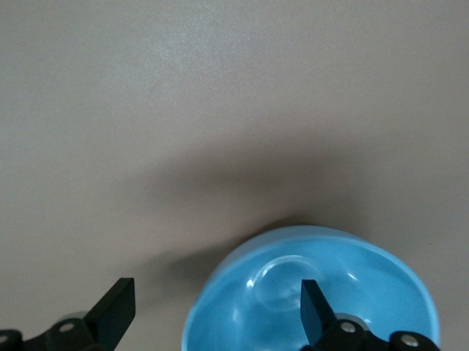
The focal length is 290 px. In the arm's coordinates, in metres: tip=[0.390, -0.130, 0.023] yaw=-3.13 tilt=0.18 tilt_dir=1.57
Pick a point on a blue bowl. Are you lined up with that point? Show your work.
Blue bowl: pixel (246, 307)
Where the gripper would land: (218, 285)
Error right in the picture ≈ 0.016 m
Error up in the picture ≈ -0.029 m
Picture right, in the arm's axes = (cos(yaw), sin(yaw)) = (cos(-3.13), sin(-3.13)) = (-1.000, -0.012)
Picture up, in the arm's axes = (-sin(yaw), cos(yaw)) = (0.012, -1.000)
Move = error right × picture right + error up × picture up = 0.016 × (-1.000, -0.012) + (-0.029) × (0.012, -1.000) = (-0.016, 0.029) m
New position = tip + move = (0.390, -0.130) + (-0.016, 0.029) = (0.374, -0.101) m
Distance to move = √((-0.016)² + 0.029²) = 0.033 m
Lined up (within 0.02 m)? 0.033 ≥ 0.02, so no
